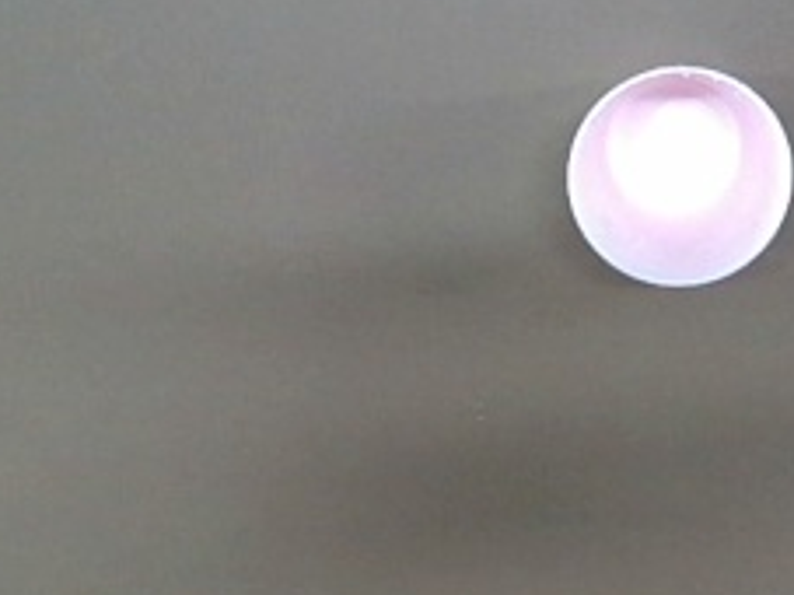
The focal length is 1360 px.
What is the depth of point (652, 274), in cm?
49.7
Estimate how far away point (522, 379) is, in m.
0.56
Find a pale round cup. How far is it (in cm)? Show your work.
Location: (680, 176)
Edge pixels: (568, 178), (792, 178)
Size in pixels = 792 - 568 = 224 px
Physical size ≈ 8.0 cm
Distance = focal length * physical size / size in pixels = 1360 * 8.0 / 224 = 48.6 cm
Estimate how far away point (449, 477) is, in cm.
57.3
